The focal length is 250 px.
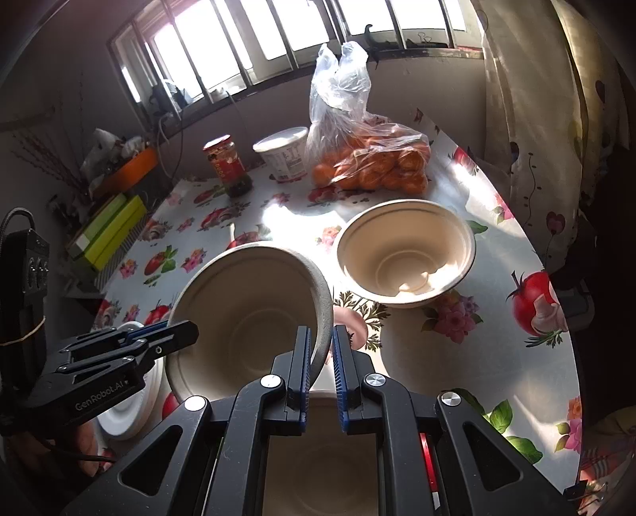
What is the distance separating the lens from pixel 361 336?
0.701 feet

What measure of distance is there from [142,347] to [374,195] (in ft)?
1.146

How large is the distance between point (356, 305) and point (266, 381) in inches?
6.67

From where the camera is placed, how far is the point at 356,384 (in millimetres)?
76

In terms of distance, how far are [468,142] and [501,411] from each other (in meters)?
0.653

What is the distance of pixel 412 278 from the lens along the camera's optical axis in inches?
9.06

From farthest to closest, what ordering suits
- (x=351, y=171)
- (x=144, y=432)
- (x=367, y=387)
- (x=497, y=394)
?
(x=351, y=171) → (x=144, y=432) → (x=497, y=394) → (x=367, y=387)

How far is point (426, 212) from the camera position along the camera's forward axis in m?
0.230

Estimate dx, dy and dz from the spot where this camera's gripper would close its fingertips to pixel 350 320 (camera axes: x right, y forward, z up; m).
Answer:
(0.030, 0.099, -0.012)

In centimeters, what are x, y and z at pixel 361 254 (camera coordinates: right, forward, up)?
(4.5, 24.8, 1.6)

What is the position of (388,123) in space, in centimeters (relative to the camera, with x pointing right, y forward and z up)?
(12.4, 36.1, 25.7)

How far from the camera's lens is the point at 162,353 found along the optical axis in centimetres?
13.2

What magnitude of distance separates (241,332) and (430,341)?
0.529 ft

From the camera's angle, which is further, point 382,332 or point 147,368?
point 382,332

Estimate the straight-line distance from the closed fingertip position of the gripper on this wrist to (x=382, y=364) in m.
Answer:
0.092

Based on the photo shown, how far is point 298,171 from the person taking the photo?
467 mm

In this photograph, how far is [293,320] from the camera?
0.608ft

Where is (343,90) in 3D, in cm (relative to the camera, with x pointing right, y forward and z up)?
(3.0, 22.9, 21.1)

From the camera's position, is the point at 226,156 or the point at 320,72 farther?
the point at 226,156

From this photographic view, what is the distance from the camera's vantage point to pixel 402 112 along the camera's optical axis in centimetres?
49.5

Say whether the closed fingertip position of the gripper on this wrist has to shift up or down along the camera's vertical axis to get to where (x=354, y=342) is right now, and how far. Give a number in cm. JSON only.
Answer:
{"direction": "down", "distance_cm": 2.9}

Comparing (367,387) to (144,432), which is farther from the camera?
(144,432)

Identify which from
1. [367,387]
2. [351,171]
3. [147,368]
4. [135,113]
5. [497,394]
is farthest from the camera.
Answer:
[135,113]

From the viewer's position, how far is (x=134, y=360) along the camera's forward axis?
100 millimetres

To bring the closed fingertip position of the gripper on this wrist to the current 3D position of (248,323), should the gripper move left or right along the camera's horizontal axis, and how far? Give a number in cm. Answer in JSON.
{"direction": "left", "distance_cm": 5.9}

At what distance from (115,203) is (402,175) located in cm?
80.8

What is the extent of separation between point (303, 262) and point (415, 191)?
0.245 metres
